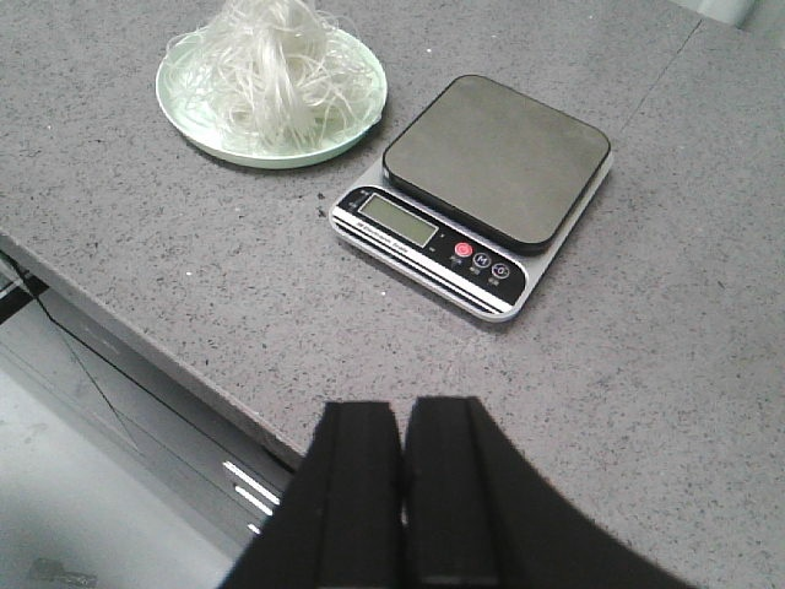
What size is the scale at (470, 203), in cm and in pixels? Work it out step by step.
True size ≈ 14.0 cm
Edges: (398, 137), (562, 242)
Size in the image = √((562 − 398)² + (242 − 137)²) = 195 px
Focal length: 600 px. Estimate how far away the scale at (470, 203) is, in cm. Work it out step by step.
Depth = focal length × true size / size in the image = 600 × 14.0 / 195 = 43.1 cm
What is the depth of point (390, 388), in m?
0.368
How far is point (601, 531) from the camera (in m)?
0.074
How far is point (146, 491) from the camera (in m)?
1.040
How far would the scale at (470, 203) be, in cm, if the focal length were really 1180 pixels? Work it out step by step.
Depth = focal length × true size / size in the image = 1180 × 14.0 / 195 = 84.7 cm
